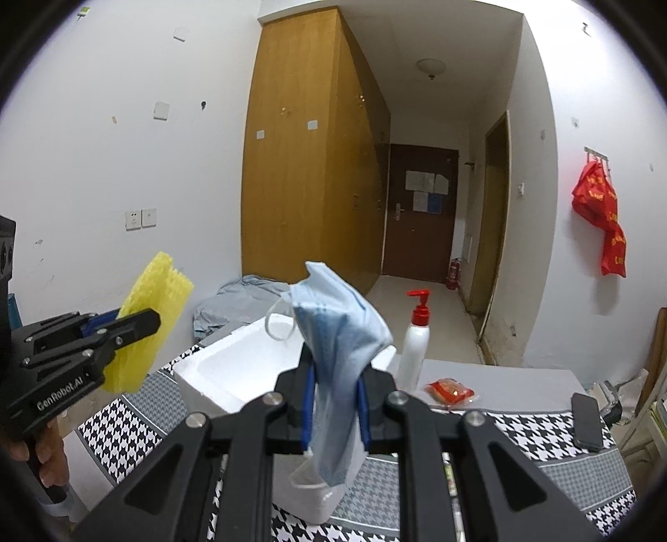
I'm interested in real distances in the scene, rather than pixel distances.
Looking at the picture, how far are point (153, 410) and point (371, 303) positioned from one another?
2.661 m

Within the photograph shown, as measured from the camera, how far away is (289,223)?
1.483m

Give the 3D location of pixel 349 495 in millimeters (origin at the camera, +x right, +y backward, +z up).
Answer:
(18, -230, -255)

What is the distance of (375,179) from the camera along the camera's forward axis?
2.677m

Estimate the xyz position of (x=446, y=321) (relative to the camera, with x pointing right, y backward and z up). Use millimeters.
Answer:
(1161, -2438, -385)

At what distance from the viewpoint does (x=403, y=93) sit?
2.441 meters

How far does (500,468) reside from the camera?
47 millimetres

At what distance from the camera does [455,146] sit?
10.050ft

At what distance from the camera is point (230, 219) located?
149.4 centimetres

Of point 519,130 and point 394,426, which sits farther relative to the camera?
point 519,130

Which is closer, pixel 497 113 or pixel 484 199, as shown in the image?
pixel 497 113

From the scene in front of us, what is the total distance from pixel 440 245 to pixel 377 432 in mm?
3884

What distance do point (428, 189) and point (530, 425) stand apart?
12.013 feet

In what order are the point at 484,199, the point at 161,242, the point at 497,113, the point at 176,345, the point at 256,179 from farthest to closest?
the point at 484,199 > the point at 497,113 > the point at 256,179 > the point at 176,345 > the point at 161,242

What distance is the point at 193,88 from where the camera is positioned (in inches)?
35.28

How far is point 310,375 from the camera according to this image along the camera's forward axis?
9.6 cm

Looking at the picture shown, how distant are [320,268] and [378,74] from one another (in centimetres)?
298.9
